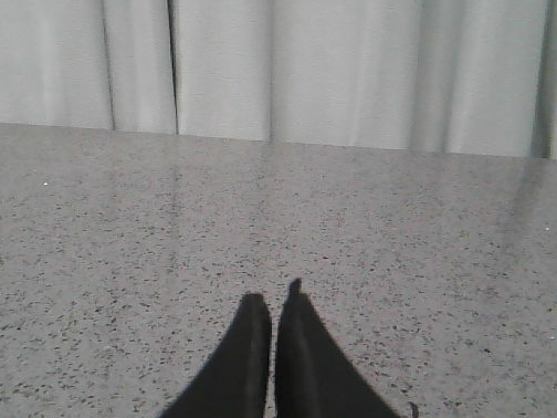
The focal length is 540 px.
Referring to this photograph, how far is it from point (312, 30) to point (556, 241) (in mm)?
329

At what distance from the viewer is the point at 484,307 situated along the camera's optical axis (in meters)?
0.318

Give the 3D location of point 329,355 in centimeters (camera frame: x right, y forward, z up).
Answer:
(0.8, 8.8, -2.3)

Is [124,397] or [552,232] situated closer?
[124,397]

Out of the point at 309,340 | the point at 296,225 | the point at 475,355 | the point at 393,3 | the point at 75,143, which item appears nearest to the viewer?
the point at 309,340

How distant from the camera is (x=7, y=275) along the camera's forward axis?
0.327 meters

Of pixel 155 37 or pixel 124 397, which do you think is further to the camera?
pixel 155 37

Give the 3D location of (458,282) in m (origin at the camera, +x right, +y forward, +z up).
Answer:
(0.111, 0.344, -0.045)

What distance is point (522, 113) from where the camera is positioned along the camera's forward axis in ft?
1.951

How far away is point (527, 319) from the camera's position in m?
0.310

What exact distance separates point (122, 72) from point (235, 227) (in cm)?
30.0

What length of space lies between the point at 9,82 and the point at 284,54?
31.6cm

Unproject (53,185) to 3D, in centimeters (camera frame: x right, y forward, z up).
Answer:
(-19.0, 46.2, 2.0)

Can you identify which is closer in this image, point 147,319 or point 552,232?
point 147,319

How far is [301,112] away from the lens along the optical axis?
2.039 feet

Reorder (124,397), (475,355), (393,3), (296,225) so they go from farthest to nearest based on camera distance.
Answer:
(393,3) > (296,225) > (475,355) > (124,397)

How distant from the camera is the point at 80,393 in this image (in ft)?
0.791

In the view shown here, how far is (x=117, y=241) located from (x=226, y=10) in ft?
0.997

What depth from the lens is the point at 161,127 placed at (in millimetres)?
617

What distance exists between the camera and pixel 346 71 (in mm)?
589

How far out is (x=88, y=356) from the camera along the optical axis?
26.3cm

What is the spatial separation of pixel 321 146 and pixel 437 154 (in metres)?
0.127

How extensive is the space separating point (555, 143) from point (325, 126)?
256 mm
